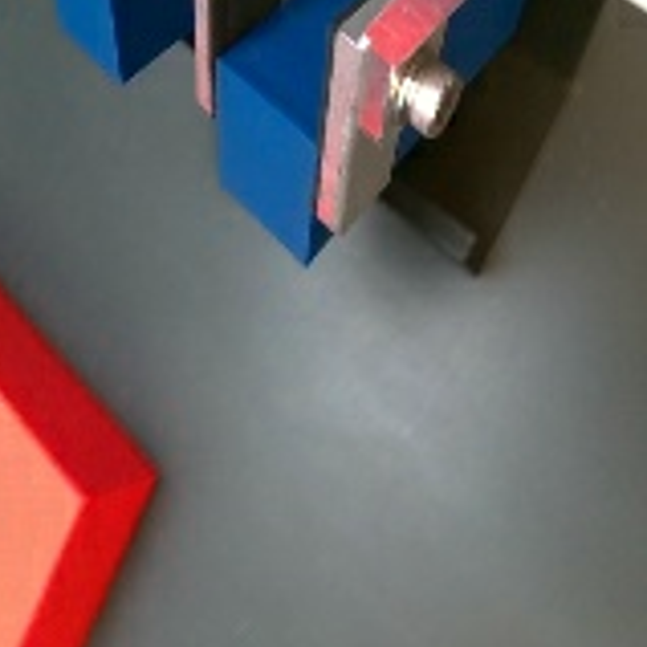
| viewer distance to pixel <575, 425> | 0.22 m. |
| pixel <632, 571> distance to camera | 0.22 m. |
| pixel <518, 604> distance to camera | 0.23 m. |
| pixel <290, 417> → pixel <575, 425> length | 0.10 m. |
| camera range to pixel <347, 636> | 0.24 m. |
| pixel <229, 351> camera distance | 0.26 m. |
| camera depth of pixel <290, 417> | 0.25 m. |
